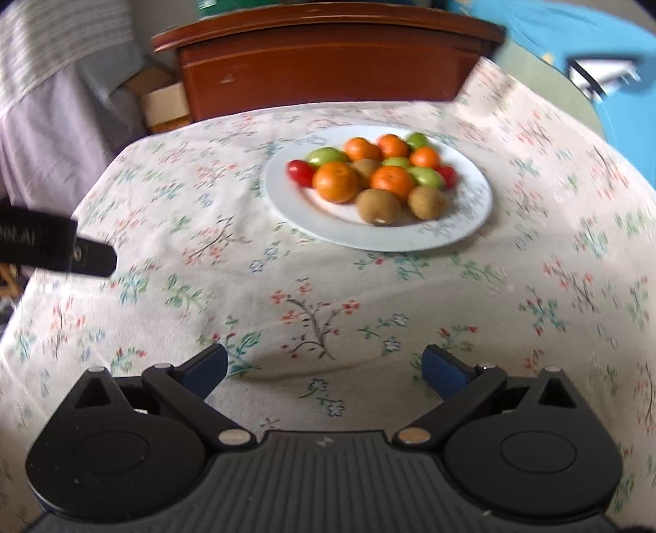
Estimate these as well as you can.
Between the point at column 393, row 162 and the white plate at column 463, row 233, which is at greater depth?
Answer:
the point at column 393, row 162
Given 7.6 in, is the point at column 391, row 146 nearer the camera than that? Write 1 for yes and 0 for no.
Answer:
0
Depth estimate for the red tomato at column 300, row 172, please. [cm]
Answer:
around 24.8 cm
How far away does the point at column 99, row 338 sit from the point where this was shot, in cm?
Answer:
around 17.1 cm
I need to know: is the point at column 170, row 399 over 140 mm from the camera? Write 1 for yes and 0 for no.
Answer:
0
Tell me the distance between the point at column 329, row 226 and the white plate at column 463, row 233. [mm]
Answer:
around 98 mm
